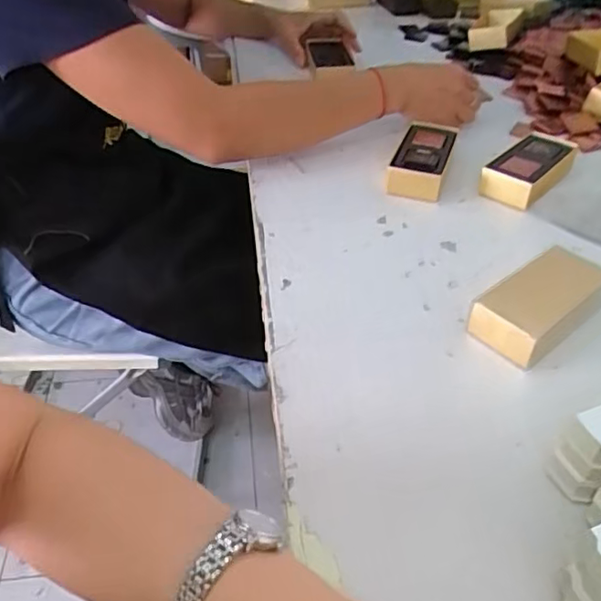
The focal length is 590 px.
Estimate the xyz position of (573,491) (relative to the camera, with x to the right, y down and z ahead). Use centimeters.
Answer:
(16.5, 11.5, 35.5)

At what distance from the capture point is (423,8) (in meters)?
1.069

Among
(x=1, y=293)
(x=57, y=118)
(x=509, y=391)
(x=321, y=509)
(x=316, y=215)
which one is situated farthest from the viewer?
(x=1, y=293)

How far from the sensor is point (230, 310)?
2.584ft

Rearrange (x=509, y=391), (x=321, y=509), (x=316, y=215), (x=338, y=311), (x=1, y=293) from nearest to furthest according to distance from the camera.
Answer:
(x=321, y=509) < (x=509, y=391) < (x=338, y=311) < (x=316, y=215) < (x=1, y=293)

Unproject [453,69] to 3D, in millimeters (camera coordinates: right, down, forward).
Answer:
(175, -263, 670)

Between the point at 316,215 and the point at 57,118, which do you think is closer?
the point at 316,215

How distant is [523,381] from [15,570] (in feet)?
3.197

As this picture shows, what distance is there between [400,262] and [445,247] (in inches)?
2.10

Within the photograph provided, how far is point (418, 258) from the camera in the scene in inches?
20.86

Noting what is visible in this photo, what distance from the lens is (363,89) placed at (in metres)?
0.659

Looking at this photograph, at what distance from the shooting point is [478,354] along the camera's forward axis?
44.4 centimetres

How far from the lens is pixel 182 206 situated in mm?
864

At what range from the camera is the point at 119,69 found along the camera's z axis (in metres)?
0.543

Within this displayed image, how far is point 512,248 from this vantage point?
21.51 inches

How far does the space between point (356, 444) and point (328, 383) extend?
0.053 metres

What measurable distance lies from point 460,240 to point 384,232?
7.2 cm

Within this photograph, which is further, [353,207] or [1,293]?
[1,293]

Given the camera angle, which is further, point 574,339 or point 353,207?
point 353,207

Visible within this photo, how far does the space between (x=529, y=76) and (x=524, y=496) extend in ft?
2.185

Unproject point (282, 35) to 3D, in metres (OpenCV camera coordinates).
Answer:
(-0.028, -0.424, 0.940)

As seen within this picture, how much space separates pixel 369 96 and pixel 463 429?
0.421 meters

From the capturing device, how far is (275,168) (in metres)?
0.644
